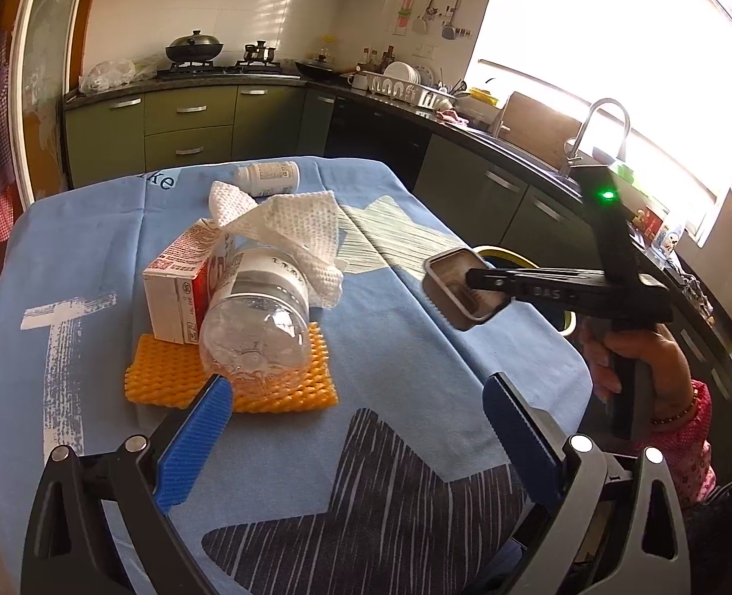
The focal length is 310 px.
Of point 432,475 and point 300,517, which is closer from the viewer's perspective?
point 300,517

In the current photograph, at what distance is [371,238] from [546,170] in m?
0.986

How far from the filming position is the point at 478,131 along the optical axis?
1.129 meters

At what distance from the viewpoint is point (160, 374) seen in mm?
156

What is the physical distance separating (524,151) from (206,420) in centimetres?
146.1

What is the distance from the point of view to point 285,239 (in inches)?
7.94

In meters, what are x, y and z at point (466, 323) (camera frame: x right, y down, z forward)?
(0.077, 0.020, 0.227)

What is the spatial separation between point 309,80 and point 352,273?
1616 mm

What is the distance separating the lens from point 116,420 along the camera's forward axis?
0.461 ft

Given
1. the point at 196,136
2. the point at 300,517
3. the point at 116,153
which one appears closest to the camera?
the point at 300,517

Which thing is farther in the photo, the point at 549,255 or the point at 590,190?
the point at 549,255

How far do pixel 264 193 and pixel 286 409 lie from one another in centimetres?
30.0

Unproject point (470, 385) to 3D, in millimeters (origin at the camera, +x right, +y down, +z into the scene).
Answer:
(89, 75, 244)

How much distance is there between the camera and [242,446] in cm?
16.3

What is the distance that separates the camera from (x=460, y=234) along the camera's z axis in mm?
1032

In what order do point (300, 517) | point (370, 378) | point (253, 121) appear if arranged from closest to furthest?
point (300, 517)
point (370, 378)
point (253, 121)

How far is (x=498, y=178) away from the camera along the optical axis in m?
0.839

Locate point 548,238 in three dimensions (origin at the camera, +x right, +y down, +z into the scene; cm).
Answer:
(54.2, -17.1, 79.0)

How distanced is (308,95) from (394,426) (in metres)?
1.703

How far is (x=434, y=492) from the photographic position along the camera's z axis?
0.170 meters

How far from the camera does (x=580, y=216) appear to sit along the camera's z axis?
0.691m

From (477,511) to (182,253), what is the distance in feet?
0.876
